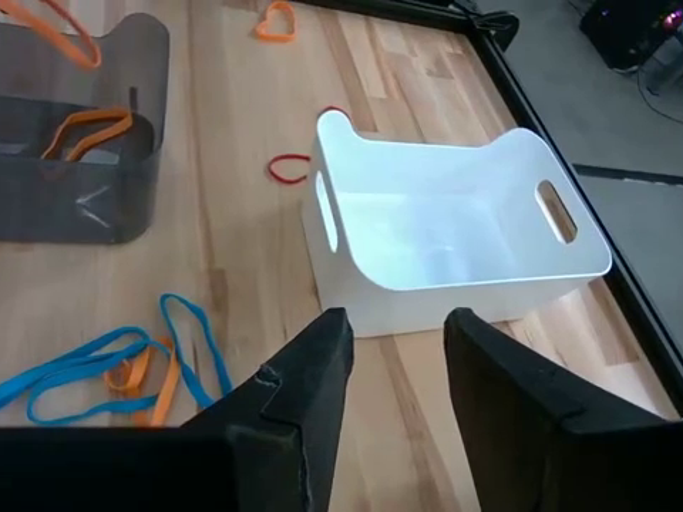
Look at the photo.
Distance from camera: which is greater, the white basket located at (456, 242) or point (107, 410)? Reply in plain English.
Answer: Out of the white basket located at (456, 242) and point (107, 410), the one further from the camera is the white basket located at (456, 242).
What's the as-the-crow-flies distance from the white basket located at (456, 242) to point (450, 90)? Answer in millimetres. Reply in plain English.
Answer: The real-world distance between the white basket located at (456, 242) and point (450, 90) is approximately 224 mm.
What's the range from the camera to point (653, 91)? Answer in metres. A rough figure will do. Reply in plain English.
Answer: The depth of point (653, 91) is 2.87 m.
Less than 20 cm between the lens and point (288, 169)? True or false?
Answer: False.
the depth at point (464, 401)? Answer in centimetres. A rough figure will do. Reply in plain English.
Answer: From where the picture was taken, point (464, 401) is about 9 cm away.
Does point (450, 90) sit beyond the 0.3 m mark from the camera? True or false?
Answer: True.
